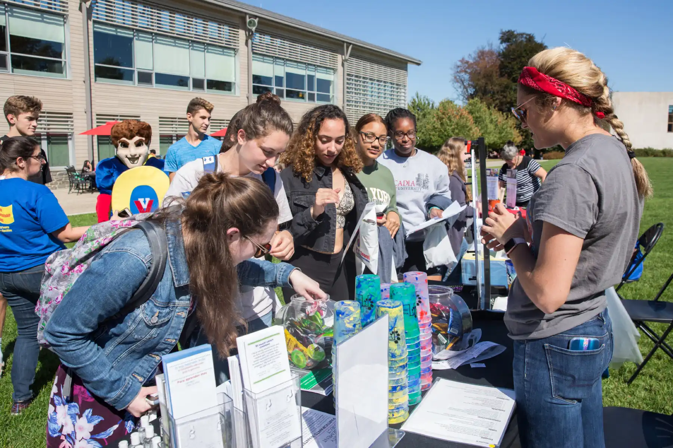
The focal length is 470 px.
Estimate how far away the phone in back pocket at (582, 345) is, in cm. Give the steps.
Opposite edges: (568, 344), (600, 344)
Actual span: about 9.7 cm
Span in pixels = 600 - 568 = 32 px
Distance from the camera = focal length * actual span / span in pixels = 470 * 9.7 / 32 = 142.5 cm
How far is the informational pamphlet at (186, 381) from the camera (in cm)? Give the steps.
Opposite edges: (186, 349), (193, 413)
Actual span: about 14.9 cm
Span in pixels = sqrt((193 - 186)^2 + (413 - 349)^2) = 64 px
Distance from the camera = focal length * actual span / span in pixels = 470 * 14.9 / 64 = 109.4 cm
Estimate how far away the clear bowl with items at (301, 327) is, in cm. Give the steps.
Opposite edges: (304, 297), (304, 369)
Actual span: about 26.7 cm
Span in pixels = 369 - 297 = 72 px
Distance from the camera = focal length * actual span / span in pixels = 470 * 26.7 / 72 = 174.3 cm
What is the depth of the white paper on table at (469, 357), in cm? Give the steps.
Opposite edges: (432, 363), (506, 347)
Actual span: about 30.0 cm
Span in pixels = sqrt((506 - 432)^2 + (363 - 347)^2) = 76 px
Distance from the camera = focal length * actual span / span in pixels = 470 * 30.0 / 76 = 185.5 cm
